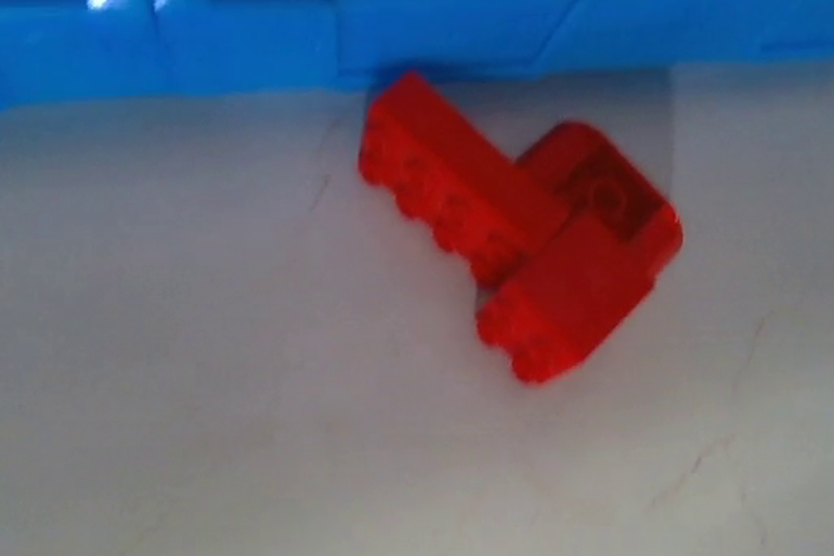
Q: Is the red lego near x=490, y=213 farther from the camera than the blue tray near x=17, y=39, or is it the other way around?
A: I think the red lego.
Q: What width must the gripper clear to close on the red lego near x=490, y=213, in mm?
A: About 32 millimetres across.
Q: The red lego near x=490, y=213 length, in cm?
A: close to 6.2 centimetres
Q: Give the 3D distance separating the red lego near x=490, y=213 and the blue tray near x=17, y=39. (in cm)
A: Best guess: 12.0 centimetres.
